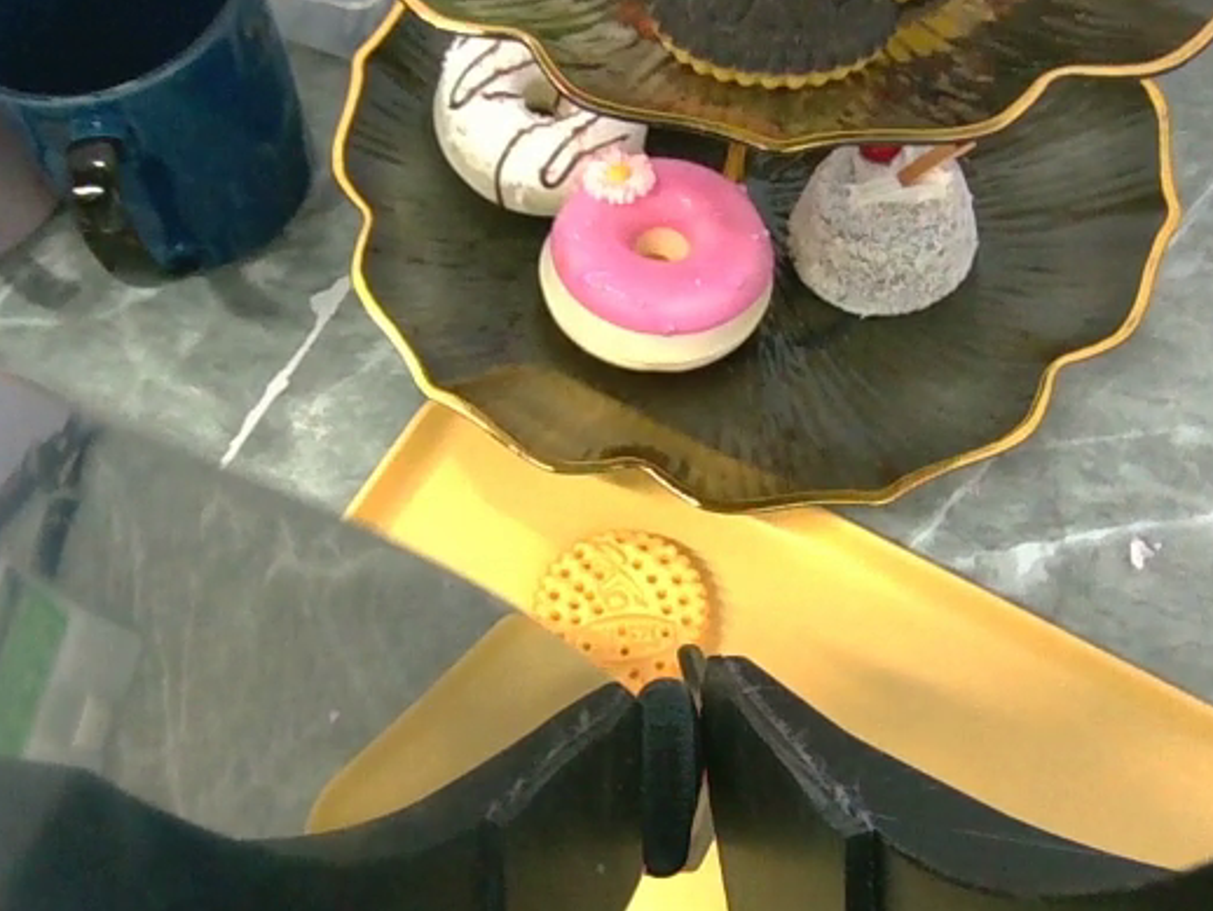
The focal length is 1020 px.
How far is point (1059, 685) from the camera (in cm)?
27.5
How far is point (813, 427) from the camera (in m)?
0.29
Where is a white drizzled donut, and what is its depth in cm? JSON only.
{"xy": [518, 134], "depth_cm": 30.8}
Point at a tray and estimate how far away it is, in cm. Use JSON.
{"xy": [980, 694], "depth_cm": 27.7}
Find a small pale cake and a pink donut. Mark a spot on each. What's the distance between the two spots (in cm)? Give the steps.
Small pale cake: pixel (883, 233), depth ≈ 29.3 cm
Pink donut: pixel (663, 261), depth ≈ 29.5 cm
Gap in the image plane ≈ 6.4 cm
Depth gap = 29.5 − 29.3 = 0.2 cm
Total distance = √(gap in the image plane² + depth gap²) = √(6.4² + 0.2²) = 6.4 cm
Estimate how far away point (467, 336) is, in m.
0.31
